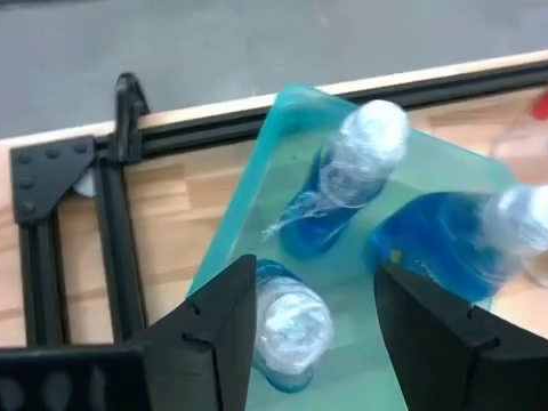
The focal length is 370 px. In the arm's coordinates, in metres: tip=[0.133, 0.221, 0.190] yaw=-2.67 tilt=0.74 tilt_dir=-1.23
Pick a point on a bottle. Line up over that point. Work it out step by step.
Bottle: at (359, 158)
Spot straight below the gripper: (272, 325)
Error right in the image ≈ 0.026 m
Error up in the image ≈ 0.057 m
Image right, in the arm's axes = (cos(yaw), sin(yaw)) = (cos(-2.67), sin(-2.67)) = (-0.891, -0.454)
Image up, in the arm's axes = (-sin(yaw), cos(yaw)) = (0.454, -0.891)
Move = error right × image right + error up × image up = 0.026 × (-0.891, -0.454) + 0.057 × (0.454, -0.891) = (0.003, -0.063) m
New position = tip + move = (0.133, 0.221) + (0.003, -0.063) = (0.136, 0.158) m
Distance to move = √(0.003² + (-0.063)²) = 0.063 m
Lined up already (within 0.02 m)? 0.063 ≥ 0.02, so no
